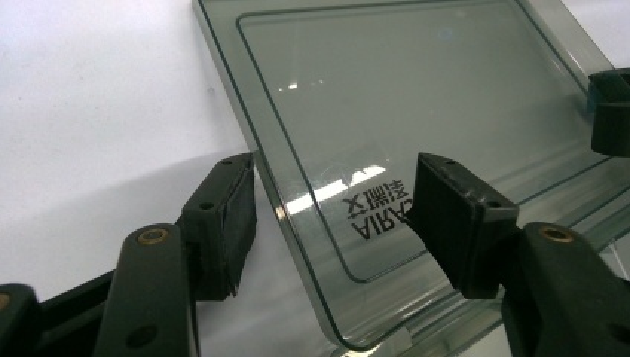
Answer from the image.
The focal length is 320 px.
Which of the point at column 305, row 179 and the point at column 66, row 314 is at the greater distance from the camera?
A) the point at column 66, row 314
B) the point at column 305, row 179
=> B
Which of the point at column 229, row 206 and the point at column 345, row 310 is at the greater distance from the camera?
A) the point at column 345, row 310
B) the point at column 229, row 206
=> A
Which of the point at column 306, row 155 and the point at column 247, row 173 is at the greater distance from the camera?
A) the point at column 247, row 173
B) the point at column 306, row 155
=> B
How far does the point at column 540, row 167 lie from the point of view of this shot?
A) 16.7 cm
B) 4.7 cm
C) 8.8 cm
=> A
